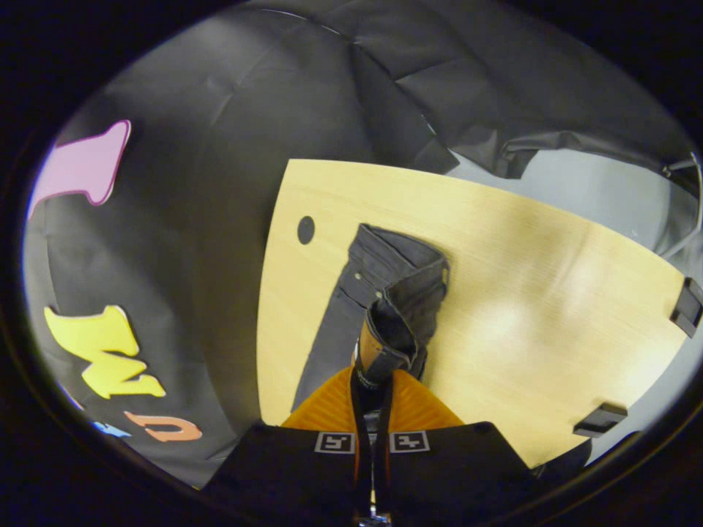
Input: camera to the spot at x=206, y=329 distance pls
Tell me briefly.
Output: 17.9 in or so.
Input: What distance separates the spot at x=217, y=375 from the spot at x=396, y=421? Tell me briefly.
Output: I'd say 25.2 in.
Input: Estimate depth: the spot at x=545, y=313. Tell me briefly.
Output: 7.3 in, roughly.
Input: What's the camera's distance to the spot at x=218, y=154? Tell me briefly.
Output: It's roughly 14.0 in from the lens.
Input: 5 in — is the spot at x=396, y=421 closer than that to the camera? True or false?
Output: True.
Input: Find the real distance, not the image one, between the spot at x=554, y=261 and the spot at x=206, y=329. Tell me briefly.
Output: It comes to 25.2 in.
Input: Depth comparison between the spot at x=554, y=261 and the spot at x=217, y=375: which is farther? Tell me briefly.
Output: I'd go with the spot at x=217, y=375.
